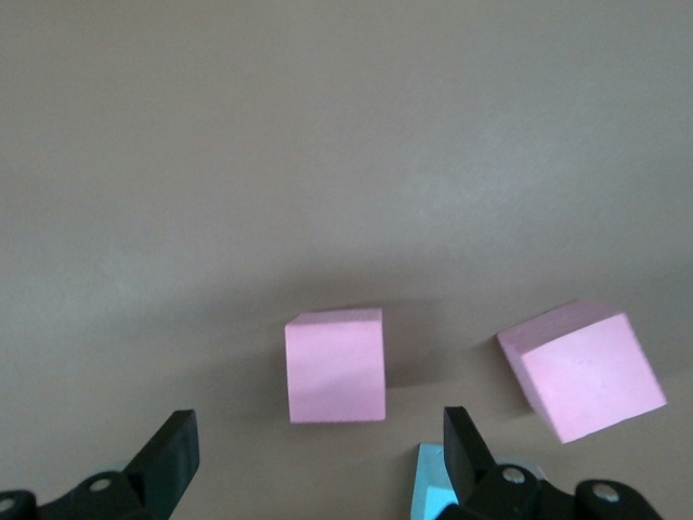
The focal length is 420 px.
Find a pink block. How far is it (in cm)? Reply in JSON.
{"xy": [578, 362], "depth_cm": 24.2}
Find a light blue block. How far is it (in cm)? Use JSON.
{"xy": [434, 493], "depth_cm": 25.8}
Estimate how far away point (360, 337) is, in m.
0.254
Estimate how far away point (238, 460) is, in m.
0.331
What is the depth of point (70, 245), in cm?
33.7
